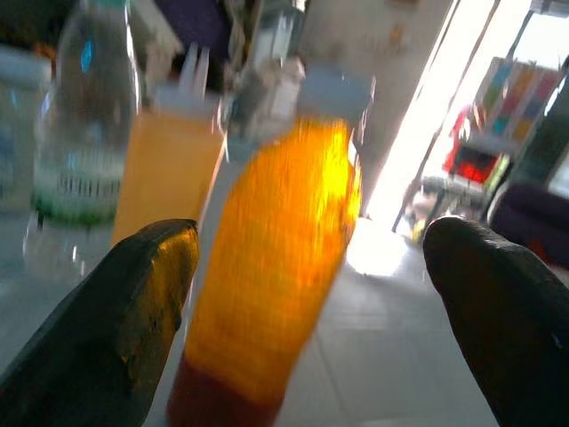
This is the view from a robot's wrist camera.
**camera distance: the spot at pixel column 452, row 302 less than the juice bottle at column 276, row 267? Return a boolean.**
True

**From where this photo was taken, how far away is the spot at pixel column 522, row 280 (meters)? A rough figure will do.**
0.07 m.

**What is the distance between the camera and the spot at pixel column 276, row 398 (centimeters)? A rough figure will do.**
14 cm.

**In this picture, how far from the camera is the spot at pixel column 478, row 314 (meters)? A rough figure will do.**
0.08 m.

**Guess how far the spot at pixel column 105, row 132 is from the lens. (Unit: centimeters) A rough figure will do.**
22 cm.

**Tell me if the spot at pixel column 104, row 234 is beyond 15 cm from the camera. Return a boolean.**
True

